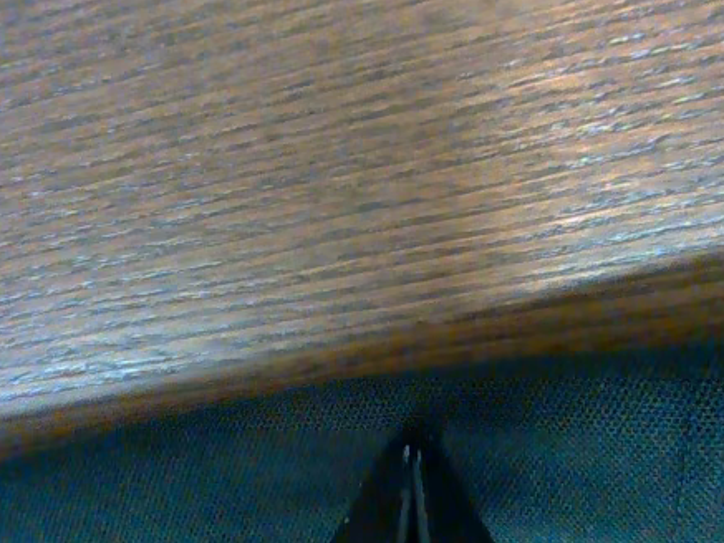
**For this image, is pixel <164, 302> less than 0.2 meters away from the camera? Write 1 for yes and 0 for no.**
1

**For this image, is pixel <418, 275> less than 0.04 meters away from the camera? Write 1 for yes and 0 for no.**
0

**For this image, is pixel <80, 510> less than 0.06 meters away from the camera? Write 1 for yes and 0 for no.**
0

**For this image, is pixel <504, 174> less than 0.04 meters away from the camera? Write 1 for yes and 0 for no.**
0

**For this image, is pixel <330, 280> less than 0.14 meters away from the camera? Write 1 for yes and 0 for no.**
1

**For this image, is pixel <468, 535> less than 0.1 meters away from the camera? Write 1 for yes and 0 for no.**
1

